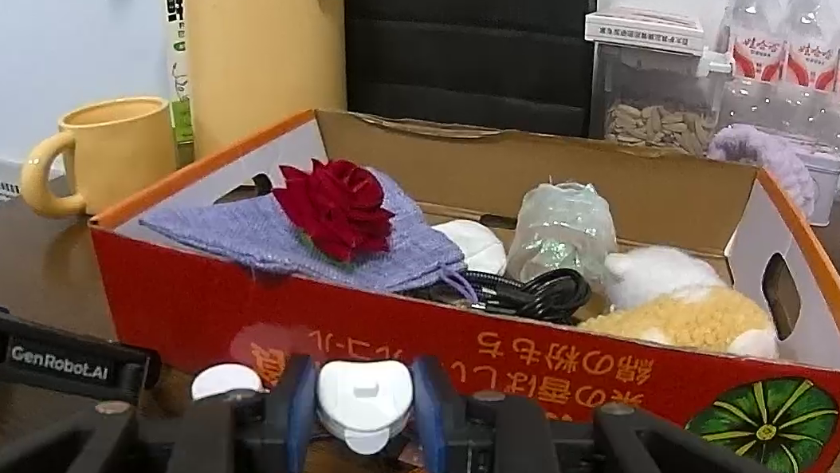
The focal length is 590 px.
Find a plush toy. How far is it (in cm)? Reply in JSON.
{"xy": [666, 295], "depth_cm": 22.4}
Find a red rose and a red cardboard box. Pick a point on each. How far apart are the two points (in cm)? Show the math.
Red rose: pixel (334, 205), depth ≈ 26.4 cm
Red cardboard box: pixel (202, 309), depth ≈ 24.1 cm
Gap across the image ≈ 7.0 cm
Depth gap = 26.4 − 24.1 = 2.3 cm
Straight-line distance = √(gap across the image² + depth gap²) = √(7.0² + 2.3²) = 7.4 cm
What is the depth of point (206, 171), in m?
0.330
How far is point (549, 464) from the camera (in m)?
0.074
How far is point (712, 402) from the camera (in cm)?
16.6
